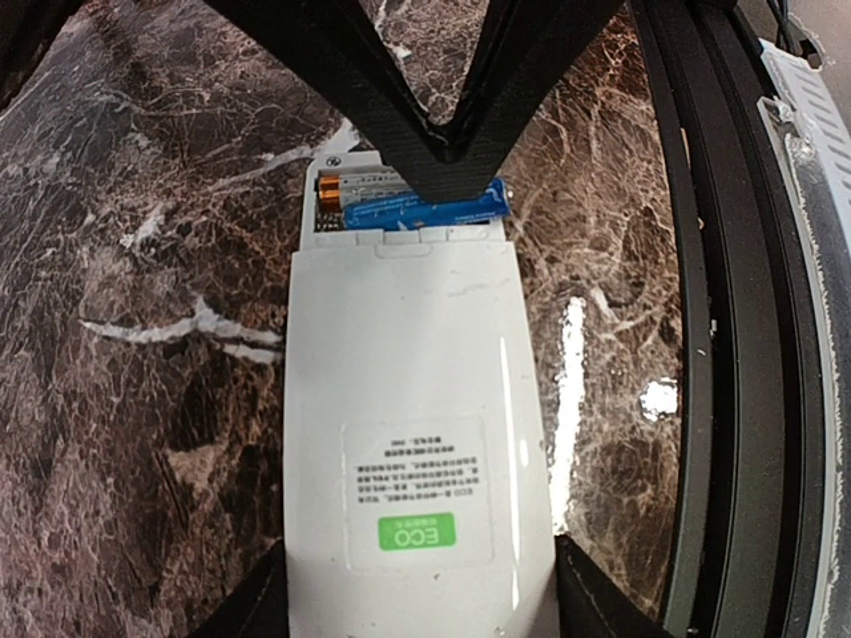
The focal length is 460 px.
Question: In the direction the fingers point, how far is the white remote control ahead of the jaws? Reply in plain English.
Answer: Around 1.7 cm forward.

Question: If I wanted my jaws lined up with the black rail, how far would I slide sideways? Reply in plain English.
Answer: For the black rail: 8.2 cm right.

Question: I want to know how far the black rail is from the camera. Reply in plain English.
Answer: Approximately 11.5 cm.

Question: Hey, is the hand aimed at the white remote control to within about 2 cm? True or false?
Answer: false

